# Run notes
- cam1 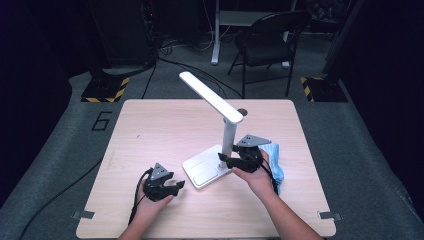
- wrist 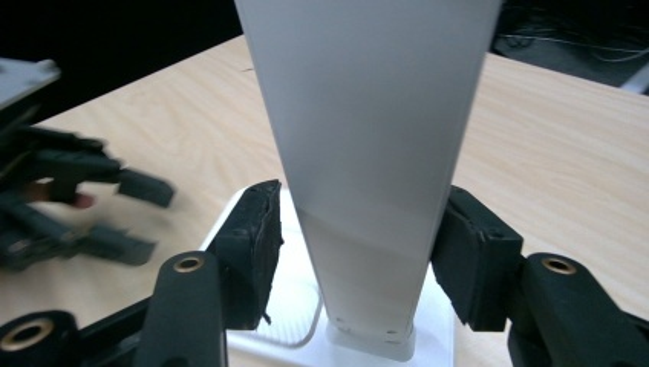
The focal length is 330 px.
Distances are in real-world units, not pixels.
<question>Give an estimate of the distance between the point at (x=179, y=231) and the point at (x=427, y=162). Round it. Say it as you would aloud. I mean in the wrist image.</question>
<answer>Twenty-five centimetres</answer>
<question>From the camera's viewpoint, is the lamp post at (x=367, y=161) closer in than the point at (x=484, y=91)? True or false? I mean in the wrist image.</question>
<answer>True</answer>
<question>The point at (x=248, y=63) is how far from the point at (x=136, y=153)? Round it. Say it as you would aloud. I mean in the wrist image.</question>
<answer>Twenty centimetres</answer>
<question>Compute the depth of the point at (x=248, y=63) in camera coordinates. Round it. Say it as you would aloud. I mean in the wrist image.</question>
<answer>Forty-six centimetres</answer>
